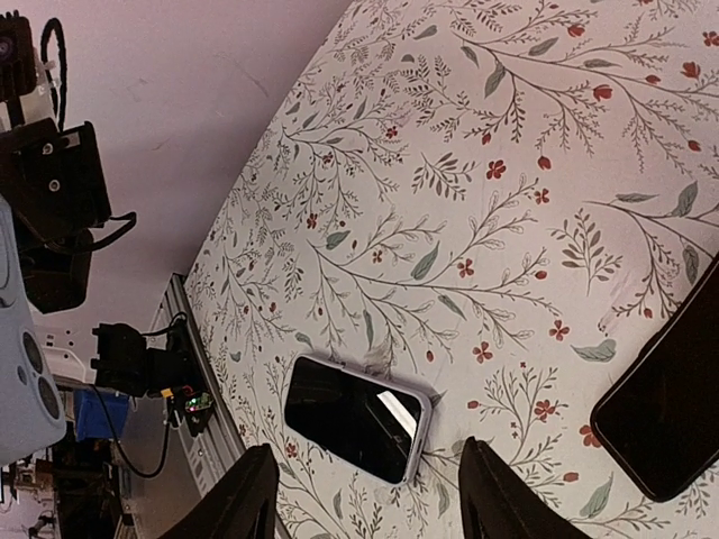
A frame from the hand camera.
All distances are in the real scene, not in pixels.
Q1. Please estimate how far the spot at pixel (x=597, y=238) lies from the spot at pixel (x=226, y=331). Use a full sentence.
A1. Measured in 3D, the distance from the spot at pixel (x=597, y=238) to the spot at pixel (x=226, y=331) is 433 millimetres.

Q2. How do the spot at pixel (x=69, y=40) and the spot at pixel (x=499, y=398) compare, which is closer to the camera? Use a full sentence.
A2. Comparing the spot at pixel (x=69, y=40) and the spot at pixel (x=499, y=398), the smaller distance from the camera belongs to the spot at pixel (x=499, y=398).

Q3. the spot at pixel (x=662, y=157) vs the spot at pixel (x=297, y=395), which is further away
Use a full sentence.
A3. From the camera's viewpoint, the farther of the spot at pixel (x=662, y=157) and the spot at pixel (x=297, y=395) is the spot at pixel (x=297, y=395).

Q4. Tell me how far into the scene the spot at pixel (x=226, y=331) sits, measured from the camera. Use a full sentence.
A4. From the lens, the spot at pixel (x=226, y=331) is about 477 millimetres away.

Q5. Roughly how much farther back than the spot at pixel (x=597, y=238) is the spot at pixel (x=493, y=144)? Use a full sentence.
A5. How much farther the spot at pixel (x=493, y=144) is than the spot at pixel (x=597, y=238) from the camera: 69 millimetres.

